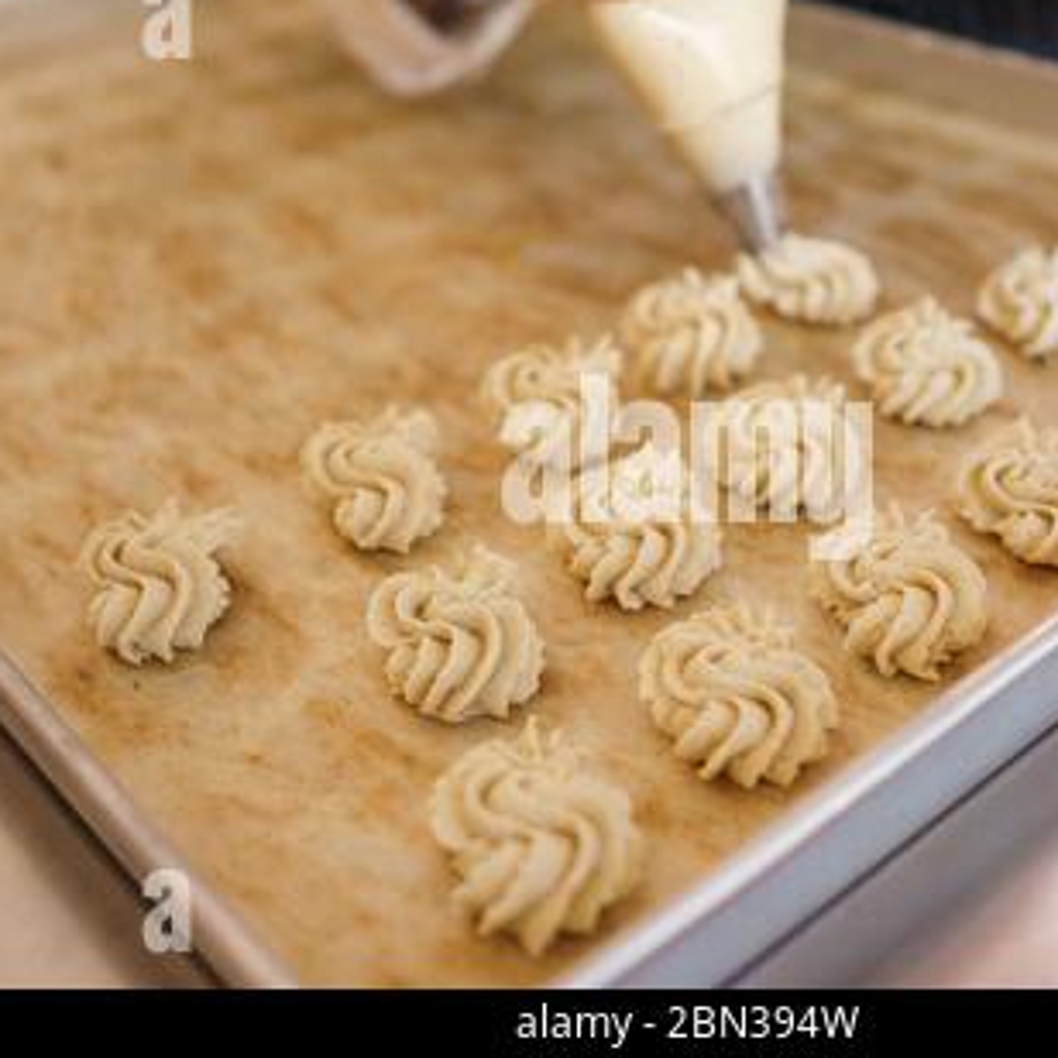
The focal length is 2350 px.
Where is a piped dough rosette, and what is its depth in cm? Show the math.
Position in the image: (534, 839)
Edge pixels: (468, 753), (599, 922)
Size in pixels = √((599 - 468)² + (922 - 753)²) = 214 px
Real size ≈ 4.6 cm
Distance = focal length × real size / size in pixels = 2350 × 4.6 / 214 = 50.5 cm
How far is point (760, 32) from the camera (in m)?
0.649
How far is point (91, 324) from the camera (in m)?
0.706
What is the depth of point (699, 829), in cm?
53.0
